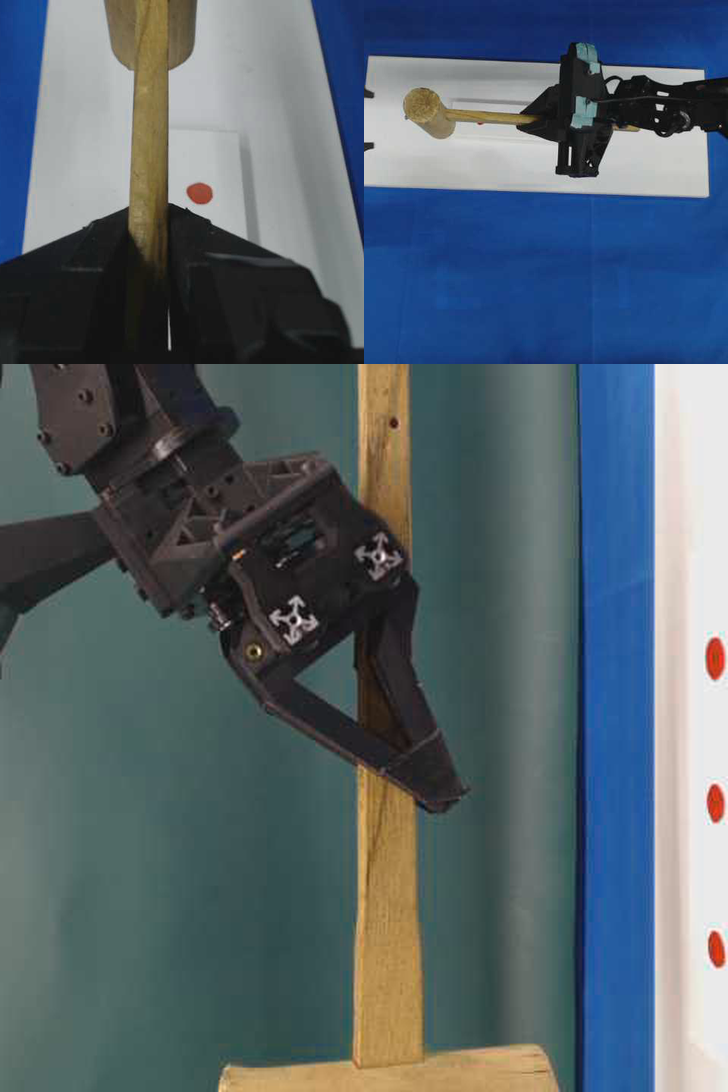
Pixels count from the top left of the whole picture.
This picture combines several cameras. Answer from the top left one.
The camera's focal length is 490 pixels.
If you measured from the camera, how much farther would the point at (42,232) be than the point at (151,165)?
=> 19.9 cm farther.
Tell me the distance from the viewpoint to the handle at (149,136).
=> Around 12.3 cm.
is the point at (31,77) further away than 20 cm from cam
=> yes
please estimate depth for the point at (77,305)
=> I'd say 6.8 cm.
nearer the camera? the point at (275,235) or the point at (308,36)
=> The point at (275,235).
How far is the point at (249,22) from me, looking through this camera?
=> Around 42.9 cm.
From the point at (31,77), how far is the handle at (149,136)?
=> Best guess: 28.6 cm.
